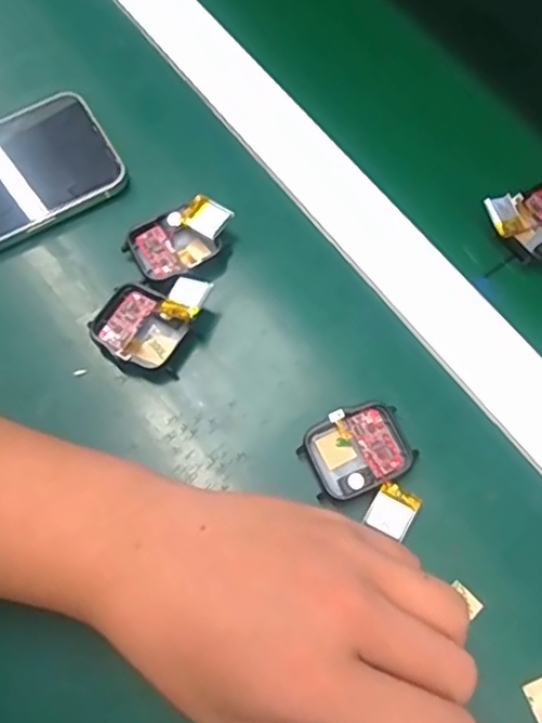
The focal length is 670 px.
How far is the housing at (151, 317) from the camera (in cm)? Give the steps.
Endpoints: (179, 277), (119, 361)
Physical size ≈ 5.0 cm
Apparent size = √((179 - 119)² + (361 - 277)²) = 103 px
Distance from the camera = focal length · physical size / apparent size = 670 · 5.0 / 103 = 32.5 cm
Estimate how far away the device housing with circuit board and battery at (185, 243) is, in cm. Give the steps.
Endpoints: (136, 264), (233, 212)
Physical size ≈ 5.5 cm
Apparent size = √((233 - 136)² + (264 - 212)²) = 110 px
Distance from the camera = focal length · physical size / apparent size = 670 · 5.5 / 110 = 33.5 cm
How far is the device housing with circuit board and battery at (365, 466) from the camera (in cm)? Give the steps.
Endpoints: (384, 404), (385, 534)
Physical size ≈ 5.8 cm
Apparent size = √((385 - 384)² + (534 - 404)²) = 130 px
Distance from the camera = focal length · physical size / apparent size = 670 · 5.8 / 130 = 29.9 cm
